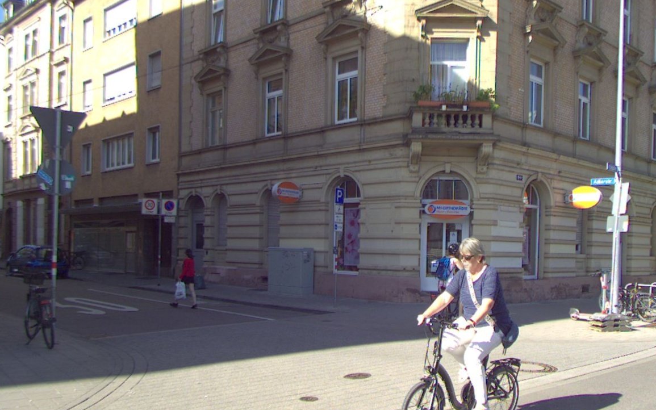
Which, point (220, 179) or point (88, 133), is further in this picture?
point (88, 133)

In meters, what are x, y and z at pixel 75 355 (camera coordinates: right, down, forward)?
(-3.60, 2.08, 8.07)

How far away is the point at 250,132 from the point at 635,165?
1471cm

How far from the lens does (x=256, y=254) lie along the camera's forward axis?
20615 mm

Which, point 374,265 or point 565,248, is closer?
point 374,265

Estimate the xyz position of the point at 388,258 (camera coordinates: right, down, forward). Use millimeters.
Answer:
(1789, 1519, 16414)

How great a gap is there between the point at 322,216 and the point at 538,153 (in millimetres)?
7046

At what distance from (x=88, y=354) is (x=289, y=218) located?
38.2ft

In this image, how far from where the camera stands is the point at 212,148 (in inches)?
896

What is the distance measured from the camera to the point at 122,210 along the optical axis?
90.6 feet

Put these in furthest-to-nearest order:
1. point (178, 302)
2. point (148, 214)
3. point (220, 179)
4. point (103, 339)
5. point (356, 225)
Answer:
point (148, 214) → point (220, 179) → point (356, 225) → point (178, 302) → point (103, 339)

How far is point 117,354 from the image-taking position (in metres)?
8.32

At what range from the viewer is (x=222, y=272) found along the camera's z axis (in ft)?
71.3

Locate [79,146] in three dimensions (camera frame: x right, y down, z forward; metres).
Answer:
(-13.32, -3.00, 31.26)

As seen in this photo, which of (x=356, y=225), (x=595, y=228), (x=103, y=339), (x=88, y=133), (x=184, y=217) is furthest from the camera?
(x=88, y=133)

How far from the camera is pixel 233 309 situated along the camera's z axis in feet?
47.9

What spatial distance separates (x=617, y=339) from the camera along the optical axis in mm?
10074

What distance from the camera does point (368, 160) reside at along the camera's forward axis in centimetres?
1714

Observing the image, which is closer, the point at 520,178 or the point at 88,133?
the point at 520,178

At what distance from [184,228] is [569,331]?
17069mm

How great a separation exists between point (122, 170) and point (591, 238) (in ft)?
68.9

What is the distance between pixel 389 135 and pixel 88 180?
19869 millimetres

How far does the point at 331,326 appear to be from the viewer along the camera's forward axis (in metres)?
11.5
